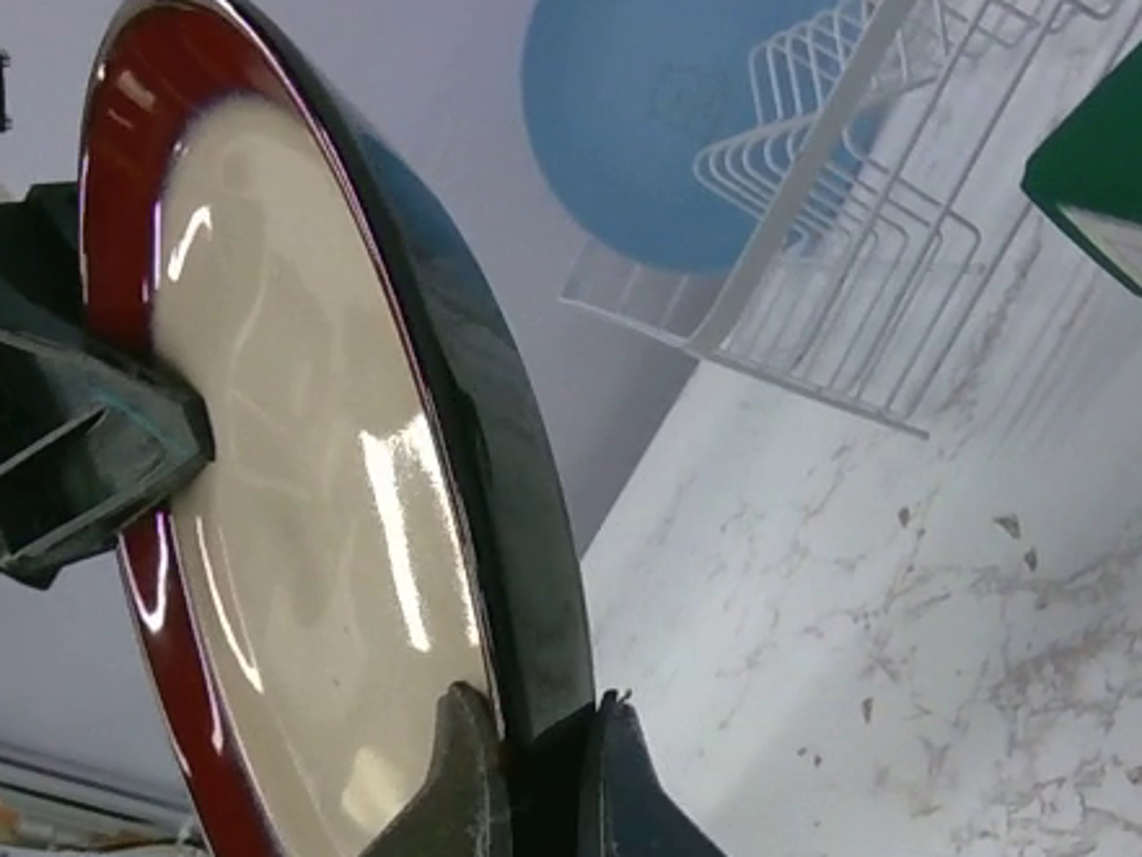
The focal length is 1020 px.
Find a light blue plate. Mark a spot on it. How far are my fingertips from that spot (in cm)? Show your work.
Where the fingertips would meet: at (557, 718), depth ~ 14.9 cm
Light blue plate: at (640, 37), depth ~ 56.2 cm
Forward = object depth - fingertip depth = 56.2 - 14.9 = 41.3 cm
Right of the fingertips ~ 4.1 cm
Down from the fingertips ~ -32.2 cm
Total distance = sqrt(forward**2 + right**2 + down**2) = sqrt(41.3**2 + 4.1**2 + (-32.2)**2) = 52.5 cm
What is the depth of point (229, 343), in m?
0.212
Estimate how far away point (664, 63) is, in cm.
56.7
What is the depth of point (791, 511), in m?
0.517
